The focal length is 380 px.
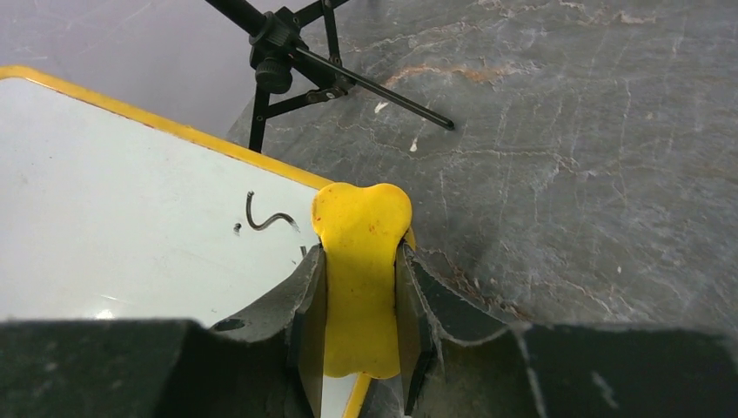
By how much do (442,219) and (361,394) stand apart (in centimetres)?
8.5

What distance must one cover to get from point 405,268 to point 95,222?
129 mm

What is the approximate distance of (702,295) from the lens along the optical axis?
4.29 inches

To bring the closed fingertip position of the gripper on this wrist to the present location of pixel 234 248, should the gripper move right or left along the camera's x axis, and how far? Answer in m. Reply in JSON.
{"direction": "left", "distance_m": 0.052}

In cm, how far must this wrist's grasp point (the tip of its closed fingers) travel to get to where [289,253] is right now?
2.9

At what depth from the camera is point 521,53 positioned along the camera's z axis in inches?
7.18

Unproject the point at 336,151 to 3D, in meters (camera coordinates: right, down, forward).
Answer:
(-0.021, -0.040, 0.254)

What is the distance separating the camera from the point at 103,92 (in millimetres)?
392

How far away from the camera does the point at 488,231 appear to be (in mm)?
161

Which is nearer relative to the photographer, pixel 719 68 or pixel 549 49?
pixel 719 68

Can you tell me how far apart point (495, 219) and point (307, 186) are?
0.265 feet

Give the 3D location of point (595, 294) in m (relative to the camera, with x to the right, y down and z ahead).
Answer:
(0.078, 0.029, 0.127)

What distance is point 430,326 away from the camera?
0.072 meters

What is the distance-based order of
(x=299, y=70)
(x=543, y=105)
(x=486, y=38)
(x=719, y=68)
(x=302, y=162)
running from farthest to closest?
(x=302, y=162)
(x=299, y=70)
(x=486, y=38)
(x=543, y=105)
(x=719, y=68)

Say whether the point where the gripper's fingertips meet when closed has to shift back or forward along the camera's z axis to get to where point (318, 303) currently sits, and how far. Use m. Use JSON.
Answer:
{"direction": "back", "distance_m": 0.057}

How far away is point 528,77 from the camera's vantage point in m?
0.175

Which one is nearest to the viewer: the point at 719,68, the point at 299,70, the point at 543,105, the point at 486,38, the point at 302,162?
the point at 719,68

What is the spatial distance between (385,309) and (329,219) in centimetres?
3.8

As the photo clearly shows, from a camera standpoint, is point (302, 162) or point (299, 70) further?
point (302, 162)

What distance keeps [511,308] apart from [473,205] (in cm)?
4.8

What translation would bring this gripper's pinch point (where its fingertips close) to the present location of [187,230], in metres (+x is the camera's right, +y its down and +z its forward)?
(-0.071, -0.009, 0.002)

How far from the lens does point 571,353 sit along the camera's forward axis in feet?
0.107

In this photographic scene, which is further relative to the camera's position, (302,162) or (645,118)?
(302,162)

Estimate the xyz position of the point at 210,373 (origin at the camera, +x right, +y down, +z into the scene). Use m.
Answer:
(-0.016, 0.016, 0.037)

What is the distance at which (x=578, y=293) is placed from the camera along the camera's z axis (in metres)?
0.130

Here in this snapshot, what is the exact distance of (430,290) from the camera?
0.097m

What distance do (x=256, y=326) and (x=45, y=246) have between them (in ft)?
0.443
